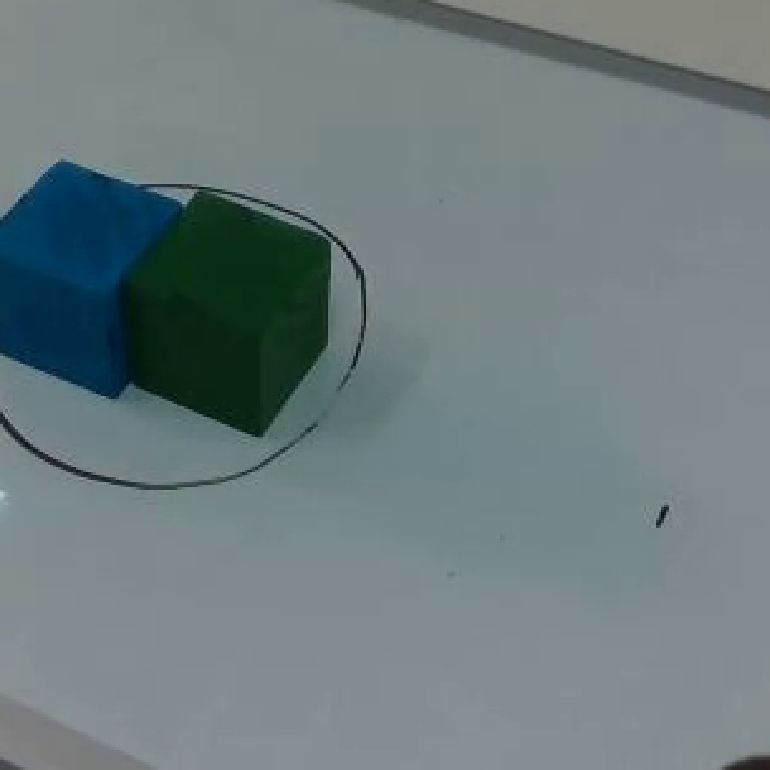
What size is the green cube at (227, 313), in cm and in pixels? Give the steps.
True span ≈ 6.7 cm
Endpoints: (189, 407), (267, 215)
Span in the image = √((267 - 189)² + (407 - 215)²) = 207 px
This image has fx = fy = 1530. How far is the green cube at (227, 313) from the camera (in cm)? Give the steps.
Distance = focal length × true span / span in the image = 1530 × 6.7 / 207 = 49.5 cm
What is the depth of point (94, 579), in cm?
46.7
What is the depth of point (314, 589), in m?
0.463
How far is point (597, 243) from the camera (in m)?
0.563
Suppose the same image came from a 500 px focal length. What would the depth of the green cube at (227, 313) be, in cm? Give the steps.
Distance = focal length × true span / span in the image = 500 × 6.7 / 207 = 16.2 cm
